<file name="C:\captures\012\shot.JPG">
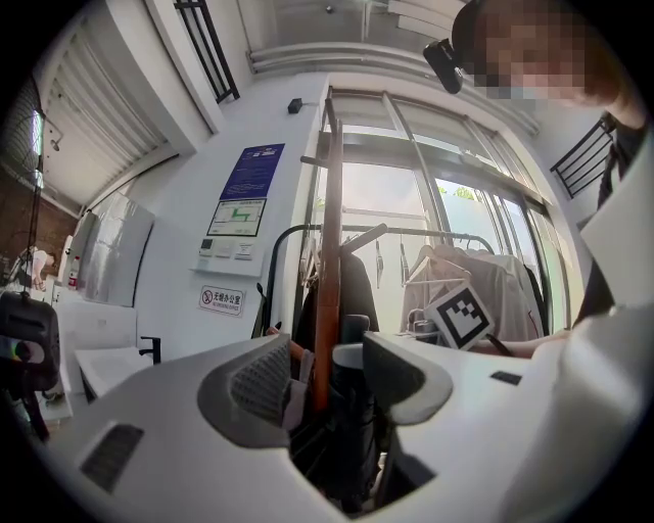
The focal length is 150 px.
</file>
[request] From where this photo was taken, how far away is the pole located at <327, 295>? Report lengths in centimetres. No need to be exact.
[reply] 22 cm
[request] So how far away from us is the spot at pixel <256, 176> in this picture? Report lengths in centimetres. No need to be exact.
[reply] 74 cm
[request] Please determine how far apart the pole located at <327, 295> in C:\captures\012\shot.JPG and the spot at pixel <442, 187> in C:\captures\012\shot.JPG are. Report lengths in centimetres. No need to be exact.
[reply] 156 cm
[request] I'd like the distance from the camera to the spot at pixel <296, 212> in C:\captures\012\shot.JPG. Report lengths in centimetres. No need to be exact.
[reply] 74 cm
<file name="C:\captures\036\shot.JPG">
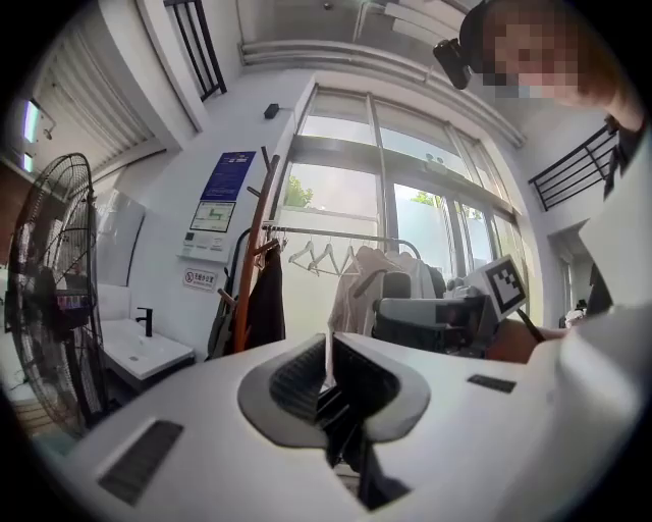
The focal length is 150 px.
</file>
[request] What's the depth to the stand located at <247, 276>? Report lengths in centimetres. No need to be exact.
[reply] 43 cm
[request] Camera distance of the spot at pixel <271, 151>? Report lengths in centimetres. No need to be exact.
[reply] 96 cm
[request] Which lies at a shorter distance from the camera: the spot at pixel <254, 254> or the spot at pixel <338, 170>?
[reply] The spot at pixel <254, 254>
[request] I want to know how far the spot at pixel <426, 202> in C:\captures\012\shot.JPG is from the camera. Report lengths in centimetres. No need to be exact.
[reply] 105 cm
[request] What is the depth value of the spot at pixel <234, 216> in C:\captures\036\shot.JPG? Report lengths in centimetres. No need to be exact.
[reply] 82 cm
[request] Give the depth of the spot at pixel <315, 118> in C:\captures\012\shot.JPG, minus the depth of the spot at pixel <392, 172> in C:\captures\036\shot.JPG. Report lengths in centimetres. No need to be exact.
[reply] -45 cm
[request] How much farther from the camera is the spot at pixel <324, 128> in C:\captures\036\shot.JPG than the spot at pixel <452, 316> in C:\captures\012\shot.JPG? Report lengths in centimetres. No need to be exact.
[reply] 138 cm
